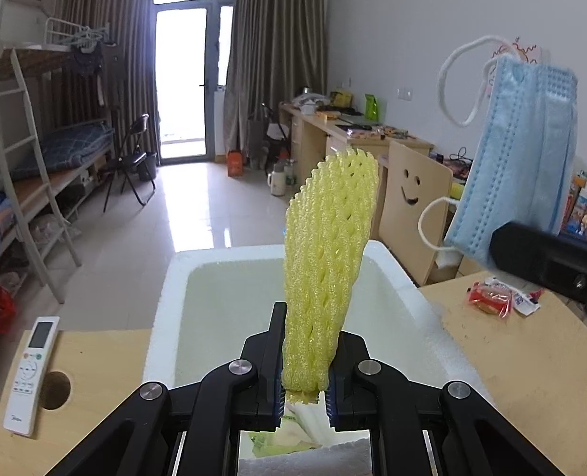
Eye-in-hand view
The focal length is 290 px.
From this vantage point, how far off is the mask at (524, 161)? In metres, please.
0.075 m
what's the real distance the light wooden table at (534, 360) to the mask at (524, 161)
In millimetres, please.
397 mm
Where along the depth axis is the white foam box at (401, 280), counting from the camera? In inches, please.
7.8 in
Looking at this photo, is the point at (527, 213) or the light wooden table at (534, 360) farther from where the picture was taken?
the light wooden table at (534, 360)
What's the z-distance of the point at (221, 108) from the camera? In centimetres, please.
313.0 cm
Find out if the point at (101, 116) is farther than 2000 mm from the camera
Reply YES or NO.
YES
